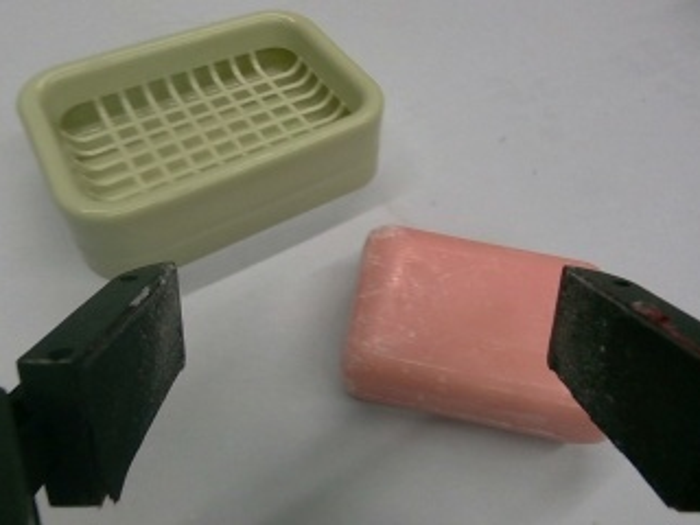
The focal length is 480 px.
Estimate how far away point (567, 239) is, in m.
0.19
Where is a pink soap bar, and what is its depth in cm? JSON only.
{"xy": [456, 302], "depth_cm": 13.4}
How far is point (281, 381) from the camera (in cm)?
14.9
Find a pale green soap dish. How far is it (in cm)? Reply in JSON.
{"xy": [204, 130], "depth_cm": 18.6}
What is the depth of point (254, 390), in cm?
14.7
